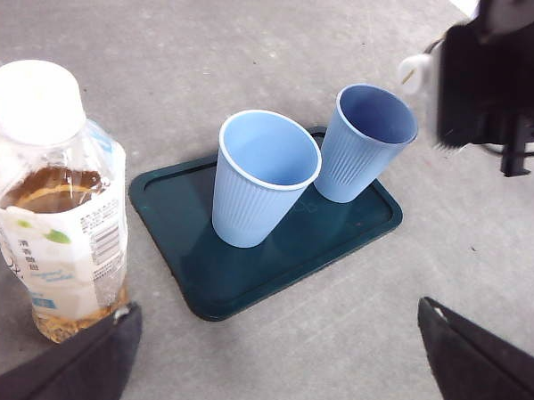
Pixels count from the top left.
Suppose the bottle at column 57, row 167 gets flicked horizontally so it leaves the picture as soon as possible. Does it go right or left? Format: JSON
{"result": "left"}
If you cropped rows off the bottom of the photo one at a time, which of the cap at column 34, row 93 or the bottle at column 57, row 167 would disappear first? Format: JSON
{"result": "the bottle"}
